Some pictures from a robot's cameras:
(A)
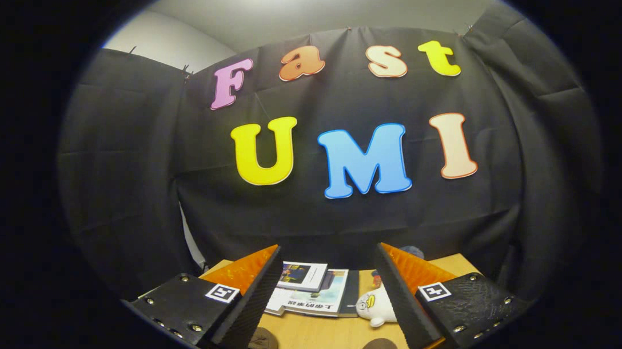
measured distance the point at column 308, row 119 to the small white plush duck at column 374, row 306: 79.0 centimetres
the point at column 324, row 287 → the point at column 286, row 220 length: 37.2 centimetres
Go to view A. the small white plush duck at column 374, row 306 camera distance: 32.9 centimetres
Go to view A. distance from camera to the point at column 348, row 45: 74.0 centimetres
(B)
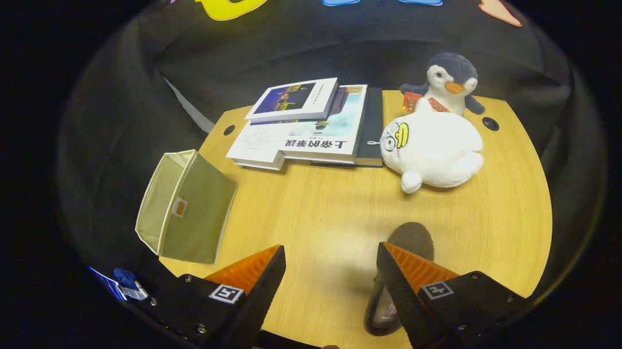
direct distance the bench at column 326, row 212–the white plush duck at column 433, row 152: 23.6 centimetres
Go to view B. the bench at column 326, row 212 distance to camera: 36.3 centimetres
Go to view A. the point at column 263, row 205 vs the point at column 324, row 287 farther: the point at column 263, row 205
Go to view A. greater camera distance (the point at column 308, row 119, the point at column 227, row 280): the point at column 308, row 119
